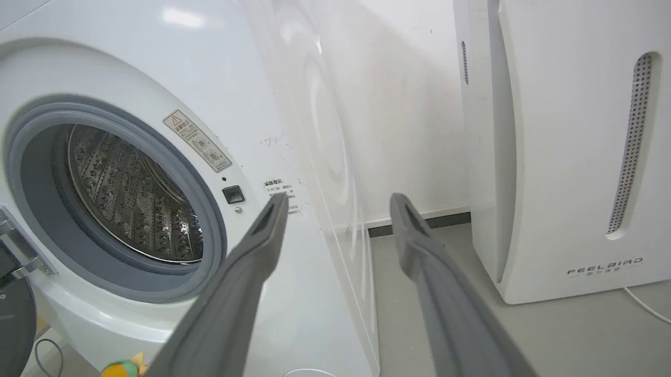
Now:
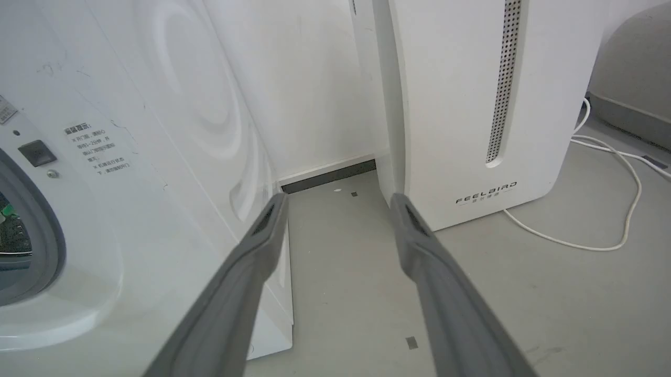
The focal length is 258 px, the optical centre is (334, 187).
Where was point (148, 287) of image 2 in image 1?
[277, 310]
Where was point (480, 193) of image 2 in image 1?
[597, 267]
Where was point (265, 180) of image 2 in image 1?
[360, 222]
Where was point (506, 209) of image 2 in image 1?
[628, 287]
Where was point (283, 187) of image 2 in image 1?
[370, 230]
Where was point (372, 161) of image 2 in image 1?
[466, 214]
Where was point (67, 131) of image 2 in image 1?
[266, 183]
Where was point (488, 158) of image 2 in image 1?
[609, 229]
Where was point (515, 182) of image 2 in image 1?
[640, 258]
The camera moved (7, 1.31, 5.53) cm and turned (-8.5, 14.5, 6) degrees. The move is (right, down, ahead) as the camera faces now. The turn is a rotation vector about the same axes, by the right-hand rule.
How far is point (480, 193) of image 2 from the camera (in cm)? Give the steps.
Match in image 1: (597, 267)
Lens distortion: too large to triangulate
Depth by eye ≈ 57.7 cm
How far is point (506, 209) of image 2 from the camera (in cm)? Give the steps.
Match in image 1: (628, 287)
Lens distortion: too large to triangulate
Depth by eye ≈ 65.1 cm
